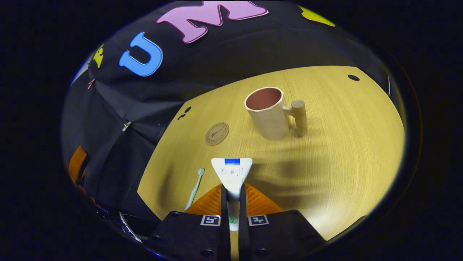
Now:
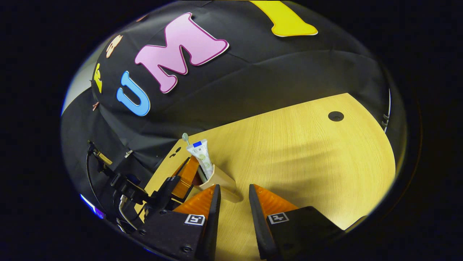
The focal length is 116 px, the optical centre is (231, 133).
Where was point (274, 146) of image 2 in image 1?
[311, 92]
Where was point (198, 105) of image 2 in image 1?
[223, 57]
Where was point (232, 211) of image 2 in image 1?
[296, 150]
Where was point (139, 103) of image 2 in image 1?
[147, 60]
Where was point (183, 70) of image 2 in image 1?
[217, 22]
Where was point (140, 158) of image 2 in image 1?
[140, 129]
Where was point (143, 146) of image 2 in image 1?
[143, 114]
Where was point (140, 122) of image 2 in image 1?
[143, 87]
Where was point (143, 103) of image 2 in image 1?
[153, 59]
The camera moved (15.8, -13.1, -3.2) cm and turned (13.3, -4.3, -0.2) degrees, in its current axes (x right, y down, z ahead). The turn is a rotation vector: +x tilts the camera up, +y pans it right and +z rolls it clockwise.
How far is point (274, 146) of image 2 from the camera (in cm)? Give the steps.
Match in image 1: (311, 92)
Lens distortion: too large to triangulate
Depth by eye: about 34.1 cm
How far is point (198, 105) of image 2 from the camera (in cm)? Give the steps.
Match in image 1: (223, 57)
Lens distortion: too large to triangulate
Depth by eye: about 52.7 cm
